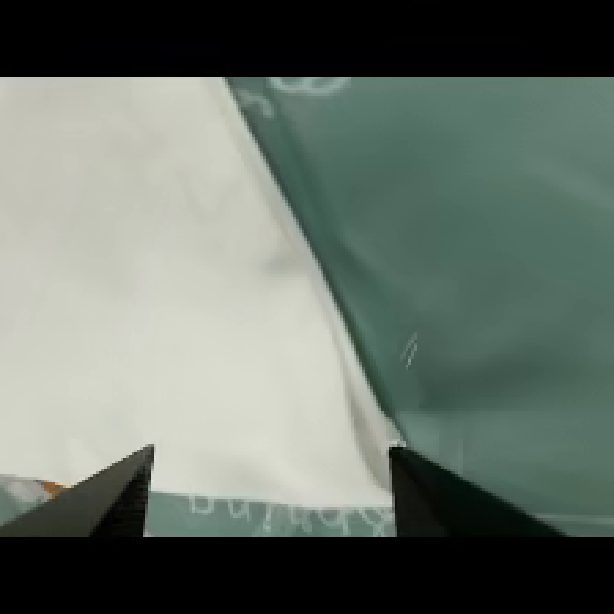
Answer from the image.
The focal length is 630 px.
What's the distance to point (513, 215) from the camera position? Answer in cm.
Its depth is about 13.9 cm.

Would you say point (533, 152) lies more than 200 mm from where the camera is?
no

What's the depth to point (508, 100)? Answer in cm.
Maybe 12.7 cm.

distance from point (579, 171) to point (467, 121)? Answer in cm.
They're about 2.5 cm apart.

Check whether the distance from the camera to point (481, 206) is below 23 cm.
yes

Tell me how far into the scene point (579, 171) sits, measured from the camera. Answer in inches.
Close to 5.0 in.

